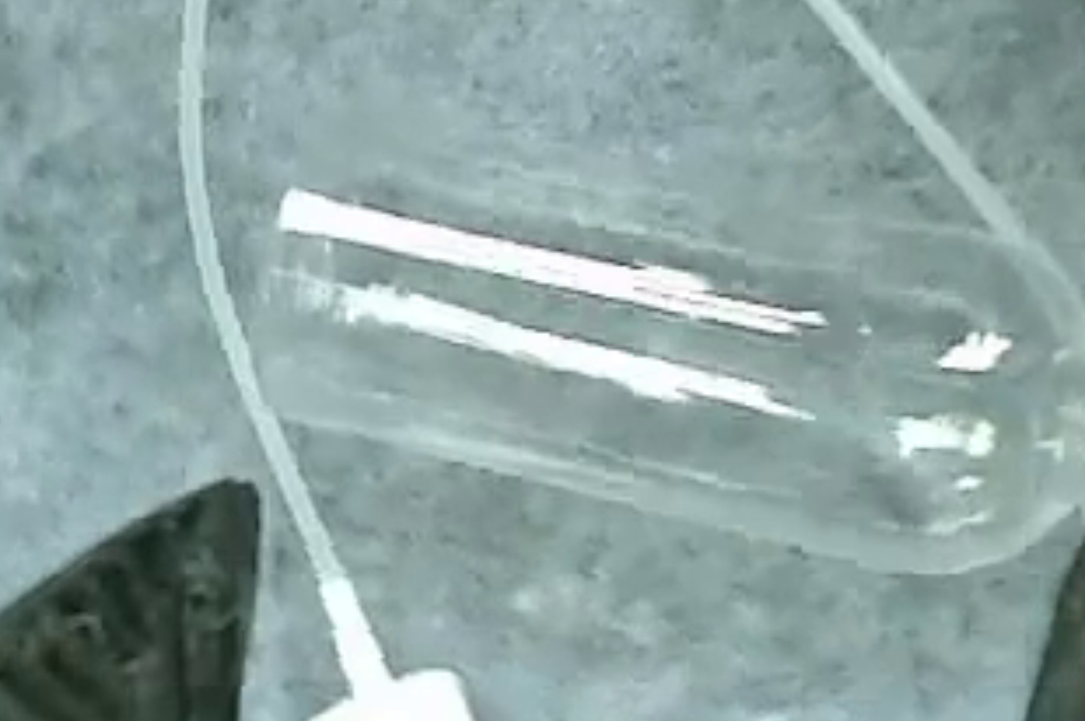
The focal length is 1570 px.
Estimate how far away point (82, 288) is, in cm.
23.5
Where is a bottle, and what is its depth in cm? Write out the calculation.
Pixel: (862, 393)
Endpoints: (730, 526), (774, 214)
Apparent size = √((774 − 730)² + (526 − 214)²) = 315 px
Actual size ≈ 4.2 cm
Depth = focal length × actual size ÷ apparent size = 1570 × 4.2 ÷ 315 = 20.9 cm
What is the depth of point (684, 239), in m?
0.212
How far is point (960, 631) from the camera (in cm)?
20.6
